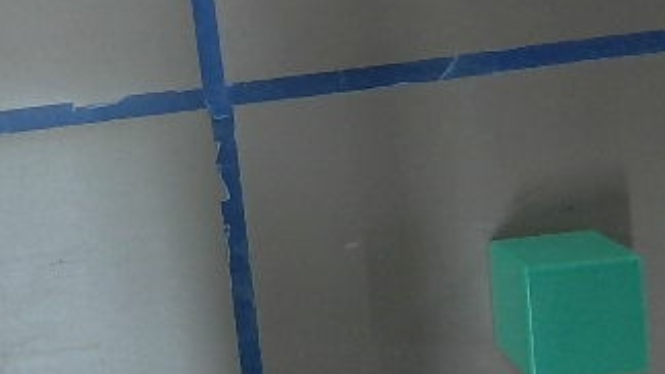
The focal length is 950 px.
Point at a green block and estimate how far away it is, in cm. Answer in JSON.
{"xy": [569, 290], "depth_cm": 38.7}
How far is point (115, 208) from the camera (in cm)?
42.7
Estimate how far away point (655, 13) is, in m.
0.426
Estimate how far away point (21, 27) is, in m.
0.416
